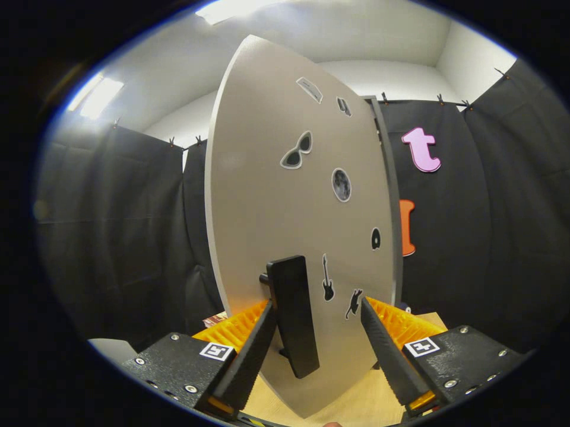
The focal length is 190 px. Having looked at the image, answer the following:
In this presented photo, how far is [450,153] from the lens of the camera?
2.198ft

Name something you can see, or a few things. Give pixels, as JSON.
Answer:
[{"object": "black bar handle", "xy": [292, 314]}, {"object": "shoe cabinet door", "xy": [265, 196]}]

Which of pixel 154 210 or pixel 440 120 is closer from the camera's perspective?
pixel 440 120

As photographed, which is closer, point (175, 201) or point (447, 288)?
point (447, 288)

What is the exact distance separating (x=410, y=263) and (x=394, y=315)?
841mm

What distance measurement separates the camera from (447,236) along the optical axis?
66.7cm

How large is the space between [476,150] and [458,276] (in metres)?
0.777

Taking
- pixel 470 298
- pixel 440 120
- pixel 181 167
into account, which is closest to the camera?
pixel 470 298

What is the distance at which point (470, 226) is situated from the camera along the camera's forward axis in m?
0.609

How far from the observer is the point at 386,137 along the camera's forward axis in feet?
1.169

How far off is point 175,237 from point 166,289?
37.8 cm

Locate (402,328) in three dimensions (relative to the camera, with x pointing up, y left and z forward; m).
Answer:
(-0.078, -0.066, 0.079)

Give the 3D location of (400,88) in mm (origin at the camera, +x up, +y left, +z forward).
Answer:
(1121, -803, 977)

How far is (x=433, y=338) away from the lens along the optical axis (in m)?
0.053

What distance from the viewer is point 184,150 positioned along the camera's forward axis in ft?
4.209

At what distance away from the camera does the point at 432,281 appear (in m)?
0.678

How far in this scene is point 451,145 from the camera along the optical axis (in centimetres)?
66.5

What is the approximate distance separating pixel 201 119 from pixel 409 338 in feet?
7.106
